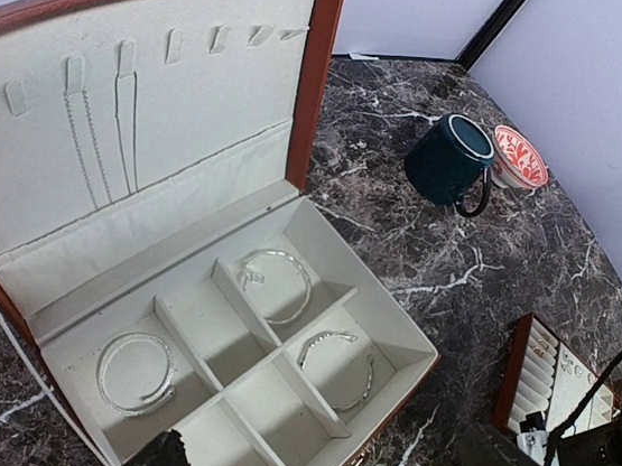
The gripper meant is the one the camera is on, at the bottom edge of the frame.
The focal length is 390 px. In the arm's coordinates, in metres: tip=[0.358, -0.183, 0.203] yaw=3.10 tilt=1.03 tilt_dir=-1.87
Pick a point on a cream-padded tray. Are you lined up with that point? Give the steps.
Cream-padded tray: pixel (263, 421)
Spot straight below the gripper: (221, 456)
Gap right in the image ≈ 0.031 m
Gap up in the image ≈ 0.029 m
Image right, in the arm's axes = (cos(yaw), sin(yaw)) = (cos(3.10), sin(3.10)) = (-0.999, 0.042)
Image up, in the arm's axes = (-sin(yaw), cos(yaw)) = (-0.042, -0.999)
Move = gap right × image right + gap up × image up = 0.031 × (-0.999, 0.042) + 0.029 × (-0.042, -0.999) = (-0.032, -0.028) m
Target = tip + move = (0.358, -0.183) + (-0.032, -0.028) = (0.326, -0.211) m
Length of the move = √((-0.032)² + (-0.028)²) = 0.043 m
Lined up (within 0.02 m)? 0.043 ≥ 0.02, so no
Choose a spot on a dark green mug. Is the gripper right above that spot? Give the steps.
Dark green mug: pixel (453, 157)
Spot straight below the gripper: (221, 456)
Gap right in the image ≈ 0.209 m
Gap up in the image ≈ 0.299 m
Image right, in the arm's axes = (cos(yaw), sin(yaw)) = (cos(3.10), sin(3.10)) = (-0.999, 0.042)
Image up, in the arm's axes = (-sin(yaw), cos(yaw)) = (-0.042, -0.999)
Move = gap right × image right + gap up × image up = 0.209 × (-0.999, 0.042) + 0.299 × (-0.042, -0.999) = (-0.221, -0.290) m
Target = tip + move = (0.358, -0.183) + (-0.221, -0.290) = (0.137, -0.473) m
Length of the move = √((-0.221)² + (-0.290)²) = 0.365 m
Lined up (within 0.02 m)? 0.365 ≥ 0.02, so no
